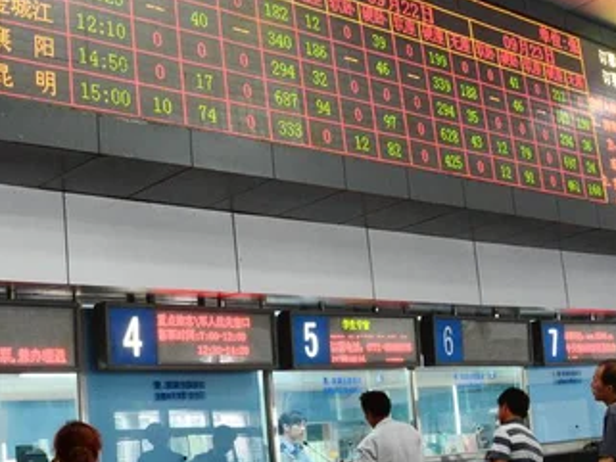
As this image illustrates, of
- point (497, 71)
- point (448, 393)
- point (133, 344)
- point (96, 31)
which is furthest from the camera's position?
point (448, 393)

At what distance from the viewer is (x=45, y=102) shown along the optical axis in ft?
15.2

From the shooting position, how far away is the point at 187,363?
596cm

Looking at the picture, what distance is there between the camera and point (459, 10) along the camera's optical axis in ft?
22.5

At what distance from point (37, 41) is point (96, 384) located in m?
2.29

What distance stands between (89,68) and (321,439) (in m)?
3.48

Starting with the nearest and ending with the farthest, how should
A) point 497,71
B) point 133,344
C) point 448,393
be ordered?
point 133,344 < point 497,71 < point 448,393

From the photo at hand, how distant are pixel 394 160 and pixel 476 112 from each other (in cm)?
92

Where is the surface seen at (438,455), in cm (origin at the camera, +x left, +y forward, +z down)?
(-103, 791, 178)

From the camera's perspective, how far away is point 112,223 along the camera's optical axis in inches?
219

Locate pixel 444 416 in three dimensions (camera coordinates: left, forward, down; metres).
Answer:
(-1.11, 8.14, 1.51)

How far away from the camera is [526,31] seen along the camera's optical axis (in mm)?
7330

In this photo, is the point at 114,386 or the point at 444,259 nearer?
the point at 114,386

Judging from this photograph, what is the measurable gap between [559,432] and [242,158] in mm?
5021

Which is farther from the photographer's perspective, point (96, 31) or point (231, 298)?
point (231, 298)

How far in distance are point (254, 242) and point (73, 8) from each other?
1925 mm

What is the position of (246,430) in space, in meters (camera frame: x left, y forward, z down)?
(0.41, 6.75, 1.34)

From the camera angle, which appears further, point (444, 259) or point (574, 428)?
point (574, 428)

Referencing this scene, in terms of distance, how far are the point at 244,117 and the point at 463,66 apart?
195 centimetres

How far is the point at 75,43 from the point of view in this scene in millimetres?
4804

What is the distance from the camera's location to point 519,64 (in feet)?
23.3

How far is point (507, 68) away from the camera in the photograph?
7.00m

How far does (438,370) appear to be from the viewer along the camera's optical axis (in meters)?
8.18
